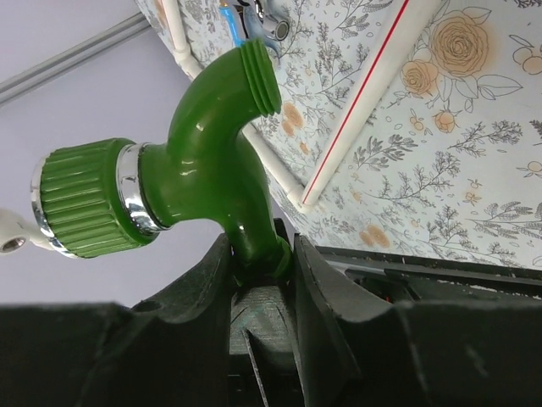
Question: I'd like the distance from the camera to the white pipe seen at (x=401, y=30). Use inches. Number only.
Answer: 8.0

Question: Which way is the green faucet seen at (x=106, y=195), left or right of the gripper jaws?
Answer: left

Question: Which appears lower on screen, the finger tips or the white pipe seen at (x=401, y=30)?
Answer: the finger tips

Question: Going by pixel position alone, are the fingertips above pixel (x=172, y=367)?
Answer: yes

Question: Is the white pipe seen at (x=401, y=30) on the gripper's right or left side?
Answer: right

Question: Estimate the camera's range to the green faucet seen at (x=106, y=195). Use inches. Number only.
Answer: 3.8

